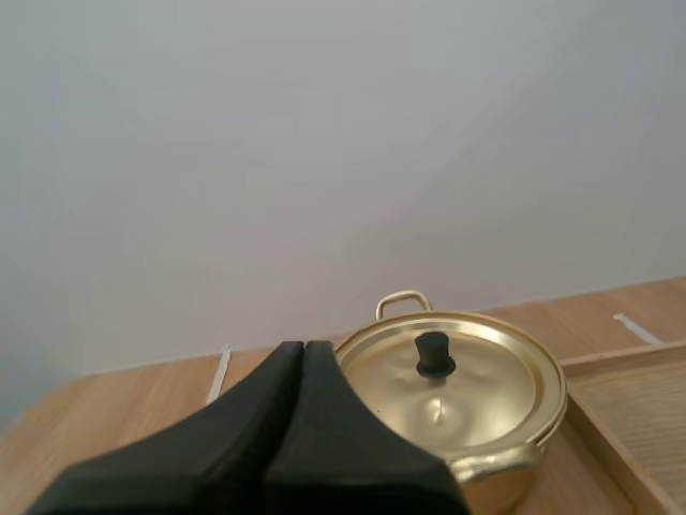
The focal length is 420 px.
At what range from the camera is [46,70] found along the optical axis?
0.392 metres

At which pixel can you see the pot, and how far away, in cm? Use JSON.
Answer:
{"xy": [513, 486], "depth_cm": 24.4}

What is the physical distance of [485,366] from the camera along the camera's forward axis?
0.295m

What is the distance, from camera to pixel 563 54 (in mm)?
416

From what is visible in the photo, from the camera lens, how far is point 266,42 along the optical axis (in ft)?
1.294

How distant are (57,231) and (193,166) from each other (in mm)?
169

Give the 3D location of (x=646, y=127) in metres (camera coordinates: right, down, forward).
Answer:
(0.320, -0.140, 0.446)

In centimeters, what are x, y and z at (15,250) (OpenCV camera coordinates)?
(-36.8, -0.6, 45.3)

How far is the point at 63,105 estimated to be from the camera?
1.323 feet

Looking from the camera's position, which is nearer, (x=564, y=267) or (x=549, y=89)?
(x=549, y=89)

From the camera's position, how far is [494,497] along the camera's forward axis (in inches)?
9.55

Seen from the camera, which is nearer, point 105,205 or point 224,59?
point 224,59

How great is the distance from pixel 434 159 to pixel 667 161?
10.40 inches

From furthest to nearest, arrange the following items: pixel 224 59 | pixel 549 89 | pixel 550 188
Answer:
pixel 550 188 → pixel 549 89 → pixel 224 59

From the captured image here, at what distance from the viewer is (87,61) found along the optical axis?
39.1 centimetres

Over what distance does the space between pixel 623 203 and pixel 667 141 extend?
3.03 inches

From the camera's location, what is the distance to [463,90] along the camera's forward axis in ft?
1.385

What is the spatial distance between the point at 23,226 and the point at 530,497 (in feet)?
1.762
